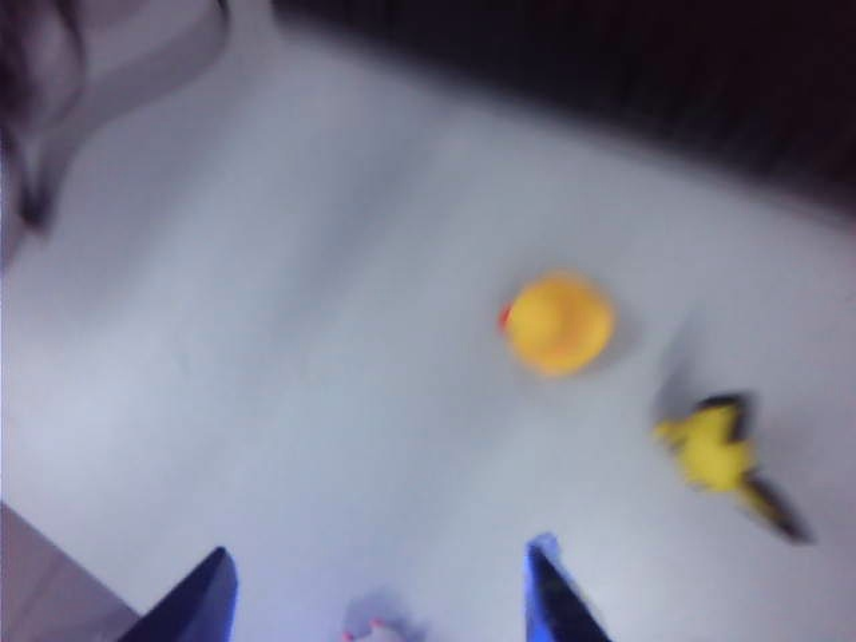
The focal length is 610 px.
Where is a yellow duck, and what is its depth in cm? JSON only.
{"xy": [559, 323], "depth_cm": 27.7}
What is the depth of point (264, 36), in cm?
34.8
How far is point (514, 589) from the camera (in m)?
0.303
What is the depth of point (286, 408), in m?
0.326
